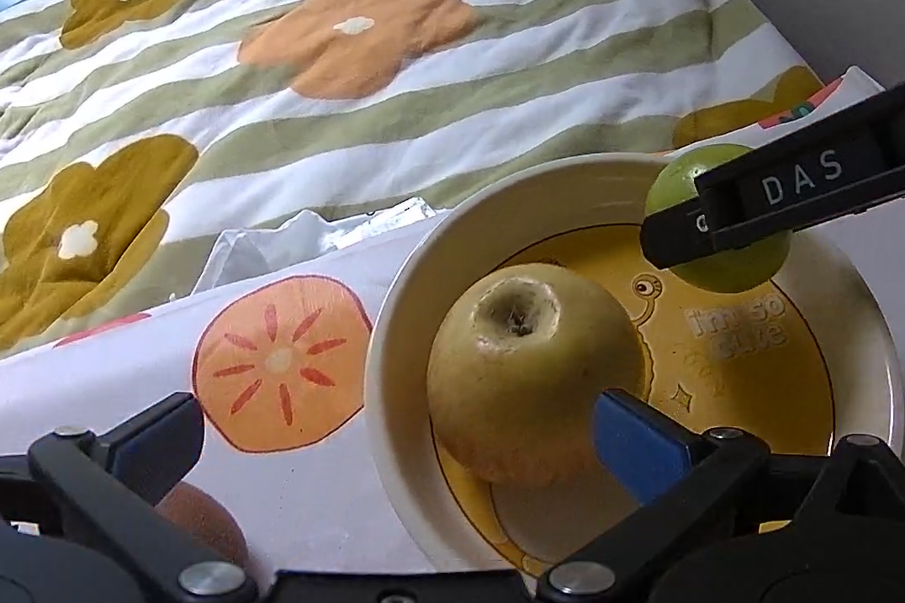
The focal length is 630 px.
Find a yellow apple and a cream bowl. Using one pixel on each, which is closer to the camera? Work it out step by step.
Yellow apple: at (526, 372), depth ≈ 17.3 cm
Cream bowl: at (400, 313), depth ≈ 22.6 cm
Compare the depths: 17.3 < 22.6
Closer: yellow apple
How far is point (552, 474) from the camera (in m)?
0.180
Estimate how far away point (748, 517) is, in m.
0.088
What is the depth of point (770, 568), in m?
0.056
